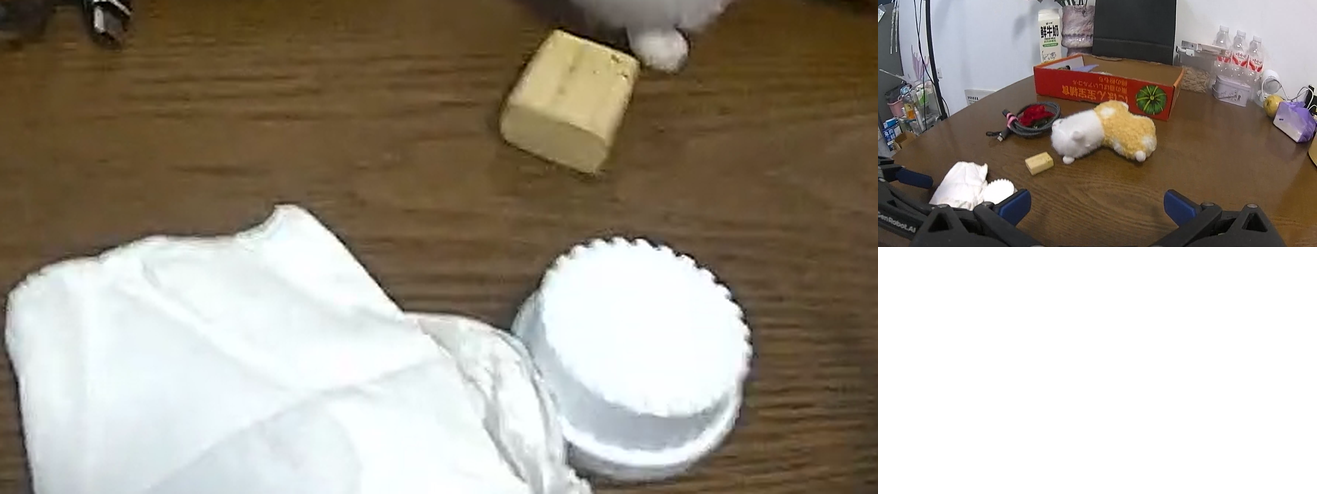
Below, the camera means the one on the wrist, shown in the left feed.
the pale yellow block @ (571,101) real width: 2.3 cm
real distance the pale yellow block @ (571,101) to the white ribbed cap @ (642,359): 6.8 cm
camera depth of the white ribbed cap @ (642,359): 16.4 cm
